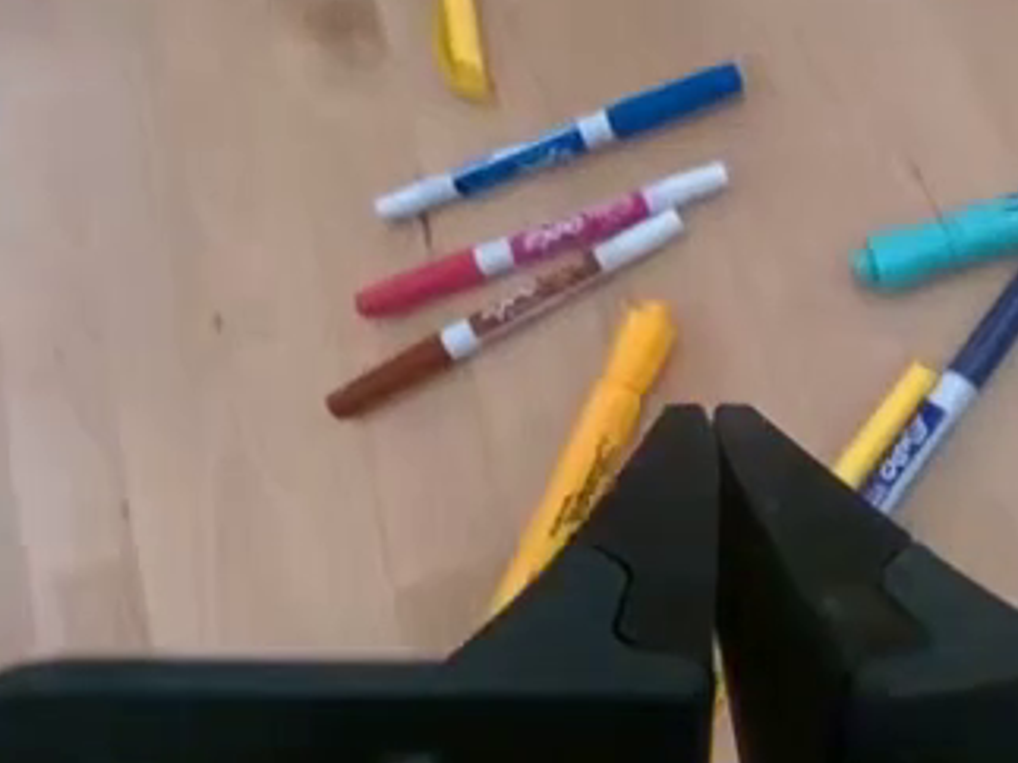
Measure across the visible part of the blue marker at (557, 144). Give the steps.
Physical size: about 13.4 cm
Opposite edges: (380, 211), (740, 76)
Apparent size = sqrt((740 - 380)^2 + (211 - 76)^2) = 384 px
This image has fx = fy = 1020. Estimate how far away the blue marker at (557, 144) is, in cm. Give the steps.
Depth = focal length * physical size / apparent size = 1020 * 13.4 / 384 = 35.6 cm
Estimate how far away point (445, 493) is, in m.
0.34
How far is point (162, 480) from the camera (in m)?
0.37
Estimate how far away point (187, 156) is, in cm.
40.0
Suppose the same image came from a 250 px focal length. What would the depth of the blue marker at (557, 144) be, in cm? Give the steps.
Depth = focal length * physical size / apparent size = 250 * 13.4 / 384 = 8.7 cm
